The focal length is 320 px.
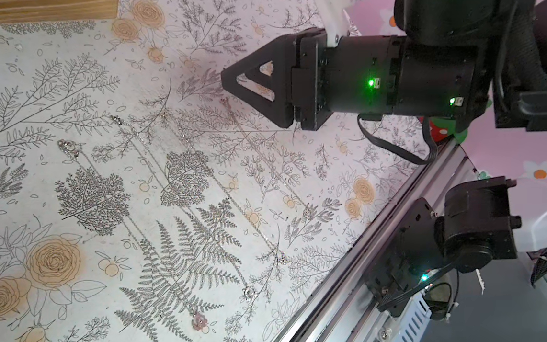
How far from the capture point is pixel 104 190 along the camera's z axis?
29.4 centimetres

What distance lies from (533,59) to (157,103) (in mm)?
320

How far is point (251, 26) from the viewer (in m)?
0.47

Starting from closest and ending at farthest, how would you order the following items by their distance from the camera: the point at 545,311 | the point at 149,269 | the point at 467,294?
1. the point at 149,269
2. the point at 467,294
3. the point at 545,311

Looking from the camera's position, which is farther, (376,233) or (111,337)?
(376,233)

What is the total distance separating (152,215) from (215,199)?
6.7cm

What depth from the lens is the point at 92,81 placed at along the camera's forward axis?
1.084 feet

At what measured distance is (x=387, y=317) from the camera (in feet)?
1.29

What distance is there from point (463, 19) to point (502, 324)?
19.54 inches

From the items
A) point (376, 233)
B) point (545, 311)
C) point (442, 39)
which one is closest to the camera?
point (442, 39)

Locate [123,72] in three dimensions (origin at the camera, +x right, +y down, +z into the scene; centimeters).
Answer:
(-15.8, -9.4, 34.9)

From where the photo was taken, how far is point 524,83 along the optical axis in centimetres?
21.6

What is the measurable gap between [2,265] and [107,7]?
0.839ft

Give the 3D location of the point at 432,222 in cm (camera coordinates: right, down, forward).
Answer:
(20.9, 6.6, 42.0)

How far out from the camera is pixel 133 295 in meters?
0.27

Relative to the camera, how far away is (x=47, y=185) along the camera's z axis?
0.27 meters

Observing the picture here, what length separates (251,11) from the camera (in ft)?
1.60

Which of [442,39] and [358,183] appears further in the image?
[358,183]

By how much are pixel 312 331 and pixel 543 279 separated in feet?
1.80

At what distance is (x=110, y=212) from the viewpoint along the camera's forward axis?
289 mm

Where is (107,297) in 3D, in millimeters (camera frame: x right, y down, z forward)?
(-142, 101, 261)

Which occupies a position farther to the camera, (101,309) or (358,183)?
(358,183)

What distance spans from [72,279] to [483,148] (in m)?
0.70
